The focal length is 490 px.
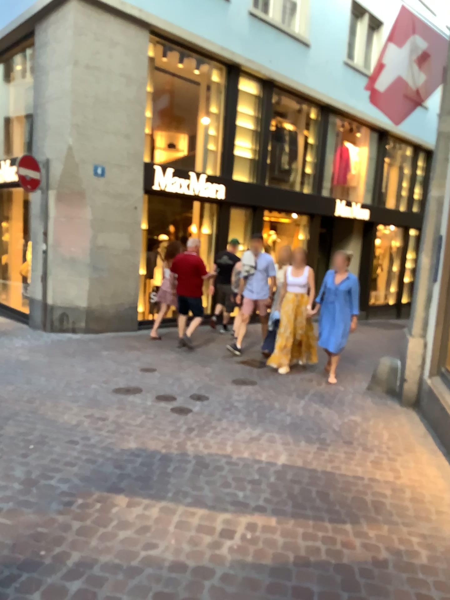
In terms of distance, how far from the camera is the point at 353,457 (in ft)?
11.3

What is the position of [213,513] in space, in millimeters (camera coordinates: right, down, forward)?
(-56, 1138, 2539)

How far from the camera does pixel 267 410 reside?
447 centimetres

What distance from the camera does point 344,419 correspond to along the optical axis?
432 cm

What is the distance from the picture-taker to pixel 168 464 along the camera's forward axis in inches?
123

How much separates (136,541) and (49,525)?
1.41 ft

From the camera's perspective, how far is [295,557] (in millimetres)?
2191

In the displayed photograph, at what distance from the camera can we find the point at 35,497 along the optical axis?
101 inches

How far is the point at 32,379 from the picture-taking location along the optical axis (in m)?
4.80

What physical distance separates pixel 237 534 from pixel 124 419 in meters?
1.76

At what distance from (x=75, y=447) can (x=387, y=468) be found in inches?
82.0

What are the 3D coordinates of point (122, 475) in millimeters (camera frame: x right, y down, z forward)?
(-604, 1077, 2896)

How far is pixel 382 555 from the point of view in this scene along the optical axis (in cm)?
225

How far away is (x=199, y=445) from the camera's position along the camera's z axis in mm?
3479

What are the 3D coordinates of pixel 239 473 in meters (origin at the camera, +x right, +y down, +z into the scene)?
(0.09, 1.12, 3.05)
